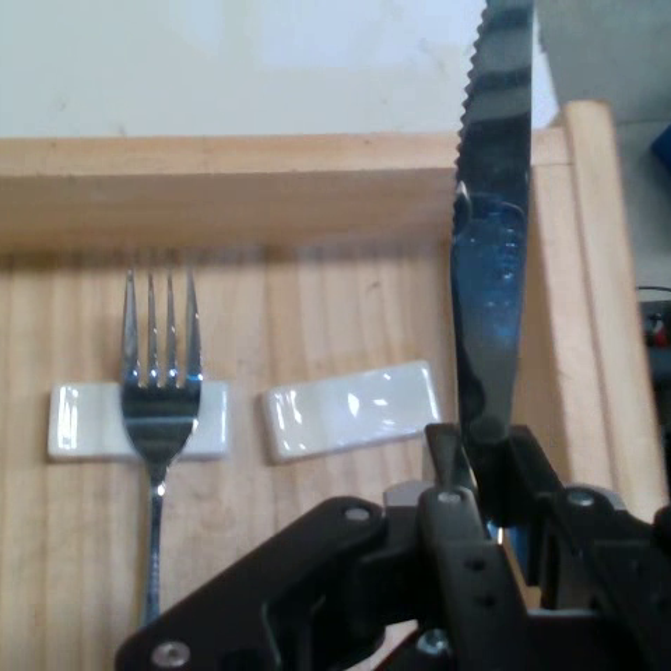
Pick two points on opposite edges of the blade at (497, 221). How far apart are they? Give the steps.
True span ≈ 1.5 cm
Opposite edges: (453, 220), (527, 223)
Span in the image = √((527 − 453)² + (223 − 220)²) = 74 px
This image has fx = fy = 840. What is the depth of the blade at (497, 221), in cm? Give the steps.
Depth = focal length × true span / span in the image = 840 × 1.5 / 74 = 17.0 cm
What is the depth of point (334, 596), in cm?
12.8
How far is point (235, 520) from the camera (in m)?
0.371
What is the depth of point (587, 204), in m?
0.323
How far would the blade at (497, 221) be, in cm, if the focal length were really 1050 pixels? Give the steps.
Depth = focal length × true span / span in the image = 1050 × 1.5 / 74 = 21.3 cm
